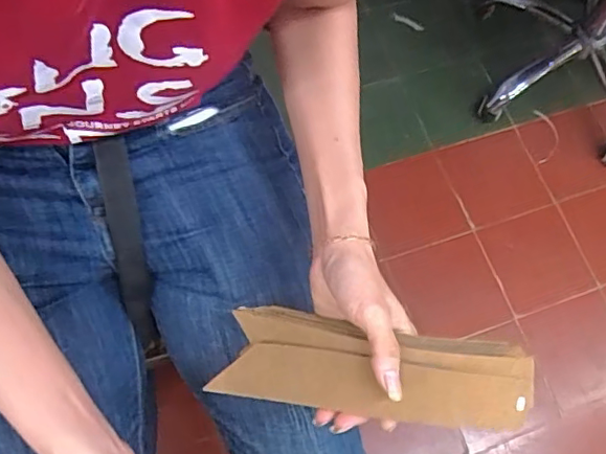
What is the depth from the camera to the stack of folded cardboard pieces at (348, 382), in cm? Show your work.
Opposite edges: (242, 352), (534, 399)
Real size across the line of sight: about 21.0 cm
Size in pixels = sqrt((534 - 242)^2 + (399 - 352)^2) = 296 px
Focal length: about 590 px
Depth = focal length * real size / size in pixels = 590 * 21.0 / 296 = 41.9 cm
